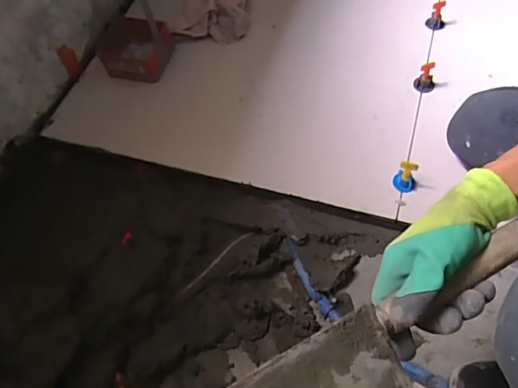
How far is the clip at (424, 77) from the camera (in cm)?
76.6
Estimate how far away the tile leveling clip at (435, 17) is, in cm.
83.5
